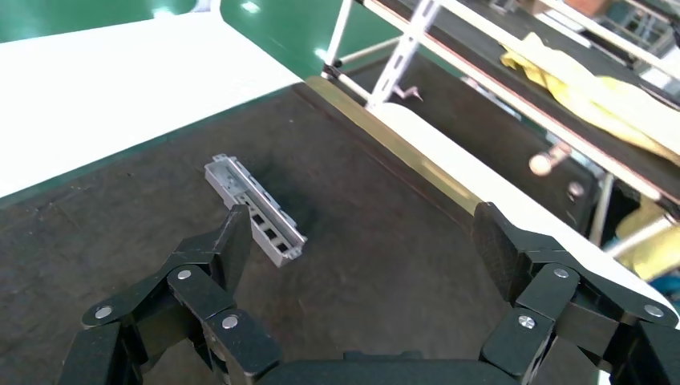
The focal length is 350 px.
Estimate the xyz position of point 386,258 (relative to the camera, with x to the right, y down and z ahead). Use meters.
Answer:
(0.050, 0.069, 0.388)

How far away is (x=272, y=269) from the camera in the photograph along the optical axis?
33.5cm

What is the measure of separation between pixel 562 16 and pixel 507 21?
50.7 cm

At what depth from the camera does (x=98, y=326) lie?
0.285 ft

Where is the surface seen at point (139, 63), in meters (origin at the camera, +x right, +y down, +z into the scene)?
(-0.265, -0.175, 0.454)

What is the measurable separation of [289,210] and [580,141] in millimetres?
868

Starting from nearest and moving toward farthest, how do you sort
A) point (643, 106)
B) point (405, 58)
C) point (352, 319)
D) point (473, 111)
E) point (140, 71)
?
1. point (352, 319)
2. point (140, 71)
3. point (405, 58)
4. point (643, 106)
5. point (473, 111)

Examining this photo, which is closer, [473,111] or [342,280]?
[342,280]

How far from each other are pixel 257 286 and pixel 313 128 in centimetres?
23.7

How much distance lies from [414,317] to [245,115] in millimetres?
315

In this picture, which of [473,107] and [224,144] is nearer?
[224,144]

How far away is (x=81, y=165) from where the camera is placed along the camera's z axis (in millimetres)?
342

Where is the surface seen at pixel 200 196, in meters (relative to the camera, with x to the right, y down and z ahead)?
(-0.141, 0.000, 0.351)

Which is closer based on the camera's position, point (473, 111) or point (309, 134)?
point (309, 134)

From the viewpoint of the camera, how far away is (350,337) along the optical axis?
32.0cm

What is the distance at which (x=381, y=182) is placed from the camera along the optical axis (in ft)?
1.504

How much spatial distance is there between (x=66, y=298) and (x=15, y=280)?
0.038m

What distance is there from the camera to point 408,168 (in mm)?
492

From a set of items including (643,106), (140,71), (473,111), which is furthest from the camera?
(473,111)

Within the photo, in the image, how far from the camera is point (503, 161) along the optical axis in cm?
142.9

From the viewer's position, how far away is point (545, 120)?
934mm

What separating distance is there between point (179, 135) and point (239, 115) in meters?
0.082

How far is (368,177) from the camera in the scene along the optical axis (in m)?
0.456
